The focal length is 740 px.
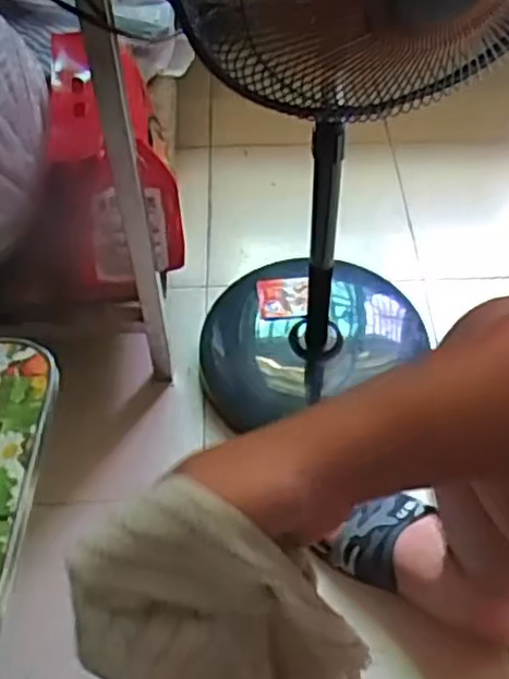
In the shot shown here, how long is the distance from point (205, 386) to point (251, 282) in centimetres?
20.1

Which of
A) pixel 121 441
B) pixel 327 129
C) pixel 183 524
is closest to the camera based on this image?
pixel 183 524

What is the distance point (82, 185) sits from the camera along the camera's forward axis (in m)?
0.867

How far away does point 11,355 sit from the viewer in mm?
482

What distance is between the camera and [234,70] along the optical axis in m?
0.586

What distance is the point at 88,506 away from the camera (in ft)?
3.142

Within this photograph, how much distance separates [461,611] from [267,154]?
1013 mm

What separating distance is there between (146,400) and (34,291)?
223mm

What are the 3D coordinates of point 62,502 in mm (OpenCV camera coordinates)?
(-239, 201, 983)

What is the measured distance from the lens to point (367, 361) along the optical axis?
3.448 feet

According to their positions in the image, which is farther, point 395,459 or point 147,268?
point 147,268

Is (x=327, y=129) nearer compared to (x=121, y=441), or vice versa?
(x=327, y=129)

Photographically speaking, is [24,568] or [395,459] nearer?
[395,459]

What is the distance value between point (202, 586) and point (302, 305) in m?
0.772

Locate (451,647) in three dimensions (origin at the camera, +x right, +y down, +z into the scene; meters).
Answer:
(0.215, 0.329, 0.826)

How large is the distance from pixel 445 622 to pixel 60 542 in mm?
449

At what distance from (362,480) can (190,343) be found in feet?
2.906

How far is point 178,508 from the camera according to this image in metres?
0.324

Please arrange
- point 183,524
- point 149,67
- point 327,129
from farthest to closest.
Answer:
point 149,67 → point 327,129 → point 183,524

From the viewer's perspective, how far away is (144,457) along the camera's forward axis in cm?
99.3

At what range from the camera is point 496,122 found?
1.407 metres

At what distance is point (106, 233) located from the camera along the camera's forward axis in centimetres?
94.4

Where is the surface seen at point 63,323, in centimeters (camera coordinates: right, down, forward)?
(-24.8, -2.6, 99.9)
